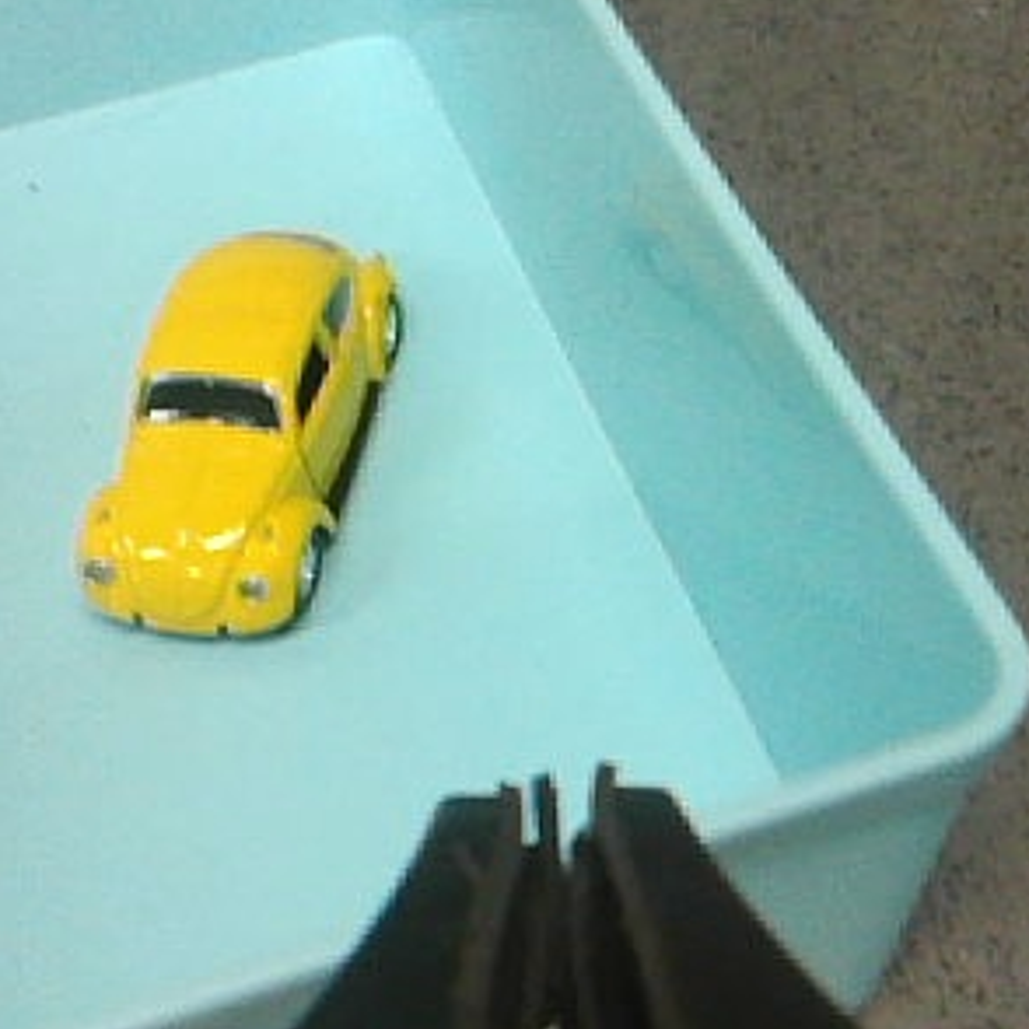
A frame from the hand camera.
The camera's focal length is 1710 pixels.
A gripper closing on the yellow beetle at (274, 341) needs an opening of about 4.6 centimetres.
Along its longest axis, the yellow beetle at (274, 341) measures 9.0 centimetres.
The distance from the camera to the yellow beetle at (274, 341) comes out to 34.5 centimetres.
